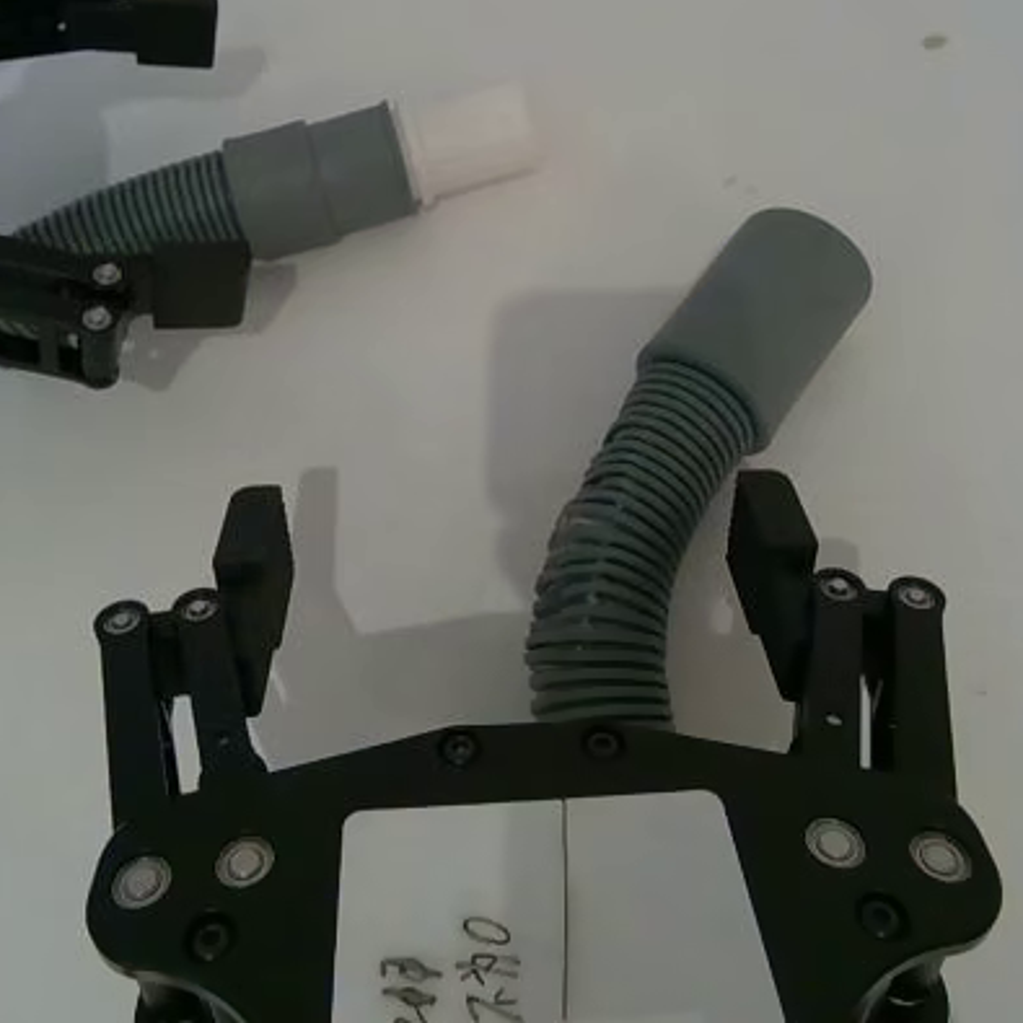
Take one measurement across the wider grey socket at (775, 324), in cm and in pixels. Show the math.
Real size ≈ 2.5 cm
Edges: (706, 272), (824, 361)
Size in the image = √((824 − 706)² + (361 − 272)²) = 148 px
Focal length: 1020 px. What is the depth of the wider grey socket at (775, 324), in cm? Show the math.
Distance from the camera = focal length × real size / size in the image = 1020 × 2.5 / 148 = 17.2 cm
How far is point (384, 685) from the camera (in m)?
0.17
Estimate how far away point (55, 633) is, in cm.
18.9
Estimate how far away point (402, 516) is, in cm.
18.6
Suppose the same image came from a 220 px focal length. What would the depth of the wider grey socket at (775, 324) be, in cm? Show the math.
Distance from the camera = focal length × real size / size in the image = 220 × 2.5 / 148 = 3.7 cm
